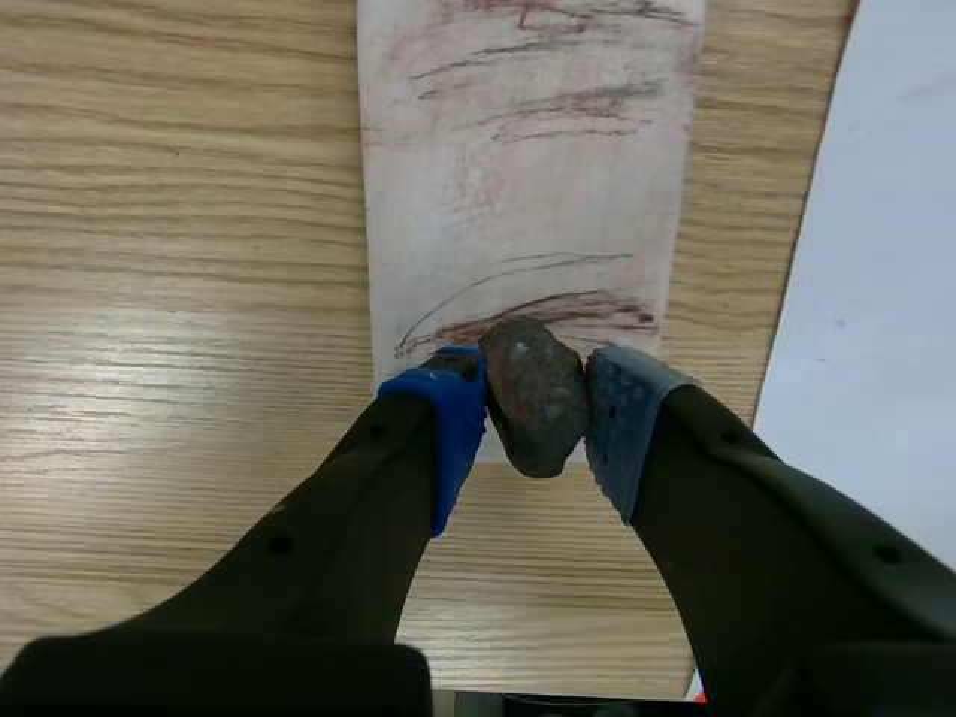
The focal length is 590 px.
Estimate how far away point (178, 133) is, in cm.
11.8
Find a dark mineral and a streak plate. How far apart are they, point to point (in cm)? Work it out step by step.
Dark mineral: at (537, 392), depth ~ 11.6 cm
Streak plate: at (531, 166), depth ~ 10.5 cm
Gap across the image ~ 4.1 cm
Depth gap = 11.6 - 10.5 = 1.1 cm
Straight-line distance = sqrt(gap across the image**2 + depth gap**2) = sqrt(4.1**2 + 1.1**2) = 4.2 cm
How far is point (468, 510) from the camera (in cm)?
15.1
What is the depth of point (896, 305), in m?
0.13
